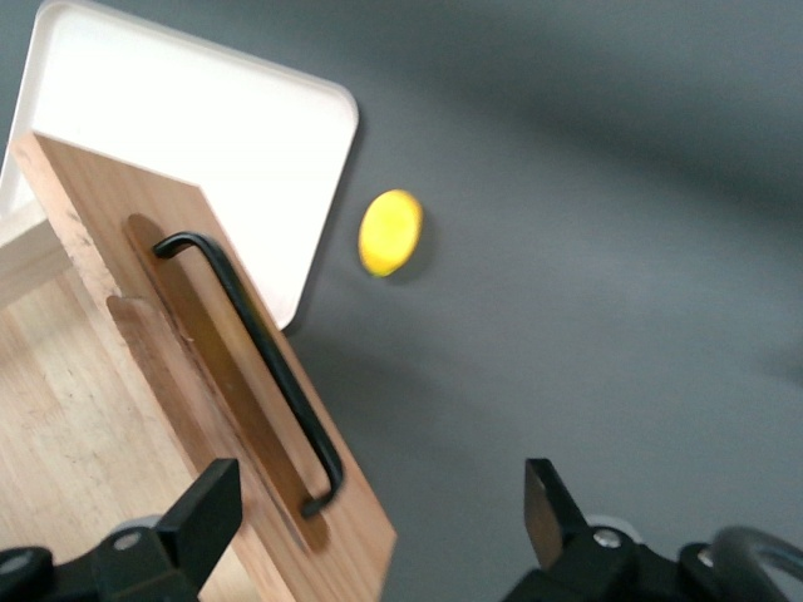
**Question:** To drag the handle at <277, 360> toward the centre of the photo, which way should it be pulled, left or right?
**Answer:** right

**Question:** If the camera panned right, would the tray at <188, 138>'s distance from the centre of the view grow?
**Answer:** yes

